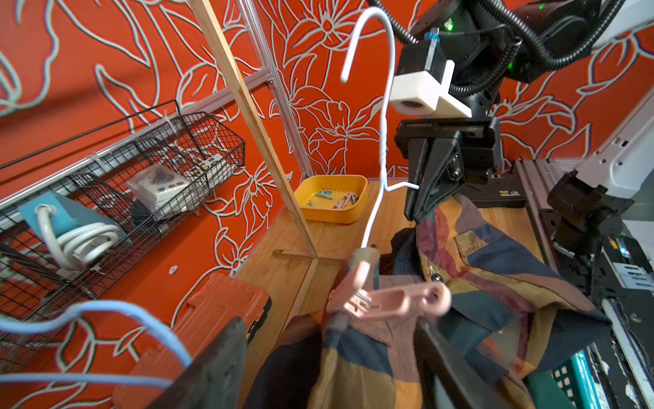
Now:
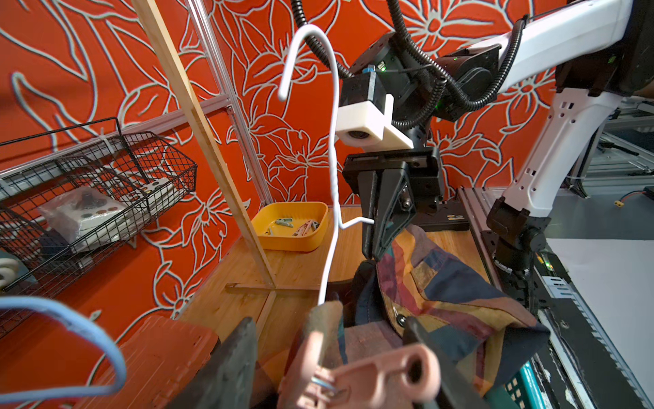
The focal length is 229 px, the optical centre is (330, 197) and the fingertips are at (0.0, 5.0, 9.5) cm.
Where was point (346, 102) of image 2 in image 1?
[402, 71]
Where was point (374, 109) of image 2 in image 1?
[430, 79]
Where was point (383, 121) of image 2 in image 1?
[439, 90]
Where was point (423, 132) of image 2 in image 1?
[488, 97]
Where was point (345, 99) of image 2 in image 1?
[401, 67]
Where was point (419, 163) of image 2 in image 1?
[475, 133]
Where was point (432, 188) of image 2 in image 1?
[485, 160]
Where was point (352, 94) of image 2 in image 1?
[409, 63]
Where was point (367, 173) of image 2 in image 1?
[418, 140]
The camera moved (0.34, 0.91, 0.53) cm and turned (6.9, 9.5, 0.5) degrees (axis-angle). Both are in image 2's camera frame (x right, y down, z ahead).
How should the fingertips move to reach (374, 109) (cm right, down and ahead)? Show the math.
In image 1: (430, 79)
Lens distortion: small, but non-square pixels can throw off triangulation
Depth by eye ≈ 17.6 cm
Right of the camera ≈ 3.3 cm
Down from the camera ≈ -6.3 cm
Offset = (right, down, depth) − fingertips = (3.3, -6.3, 17.6) − (0.0, 5.0, 9.5) = (3.3, -11.3, 8.1) cm
Between the fingers? no
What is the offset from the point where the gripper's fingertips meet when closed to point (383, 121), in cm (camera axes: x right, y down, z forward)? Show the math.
In image 1: (439, 90)
Lens distortion: small, but non-square pixels can throw off triangulation
Depth by eye ≈ 18.8 cm
Right of the camera ≈ 4.3 cm
Down from the camera ≈ -5.9 cm
Offset = (right, down, depth) − fingertips = (4.3, -5.9, 18.8) − (0.0, 5.0, 9.5) = (4.3, -10.9, 9.3) cm
Between the fingers? no
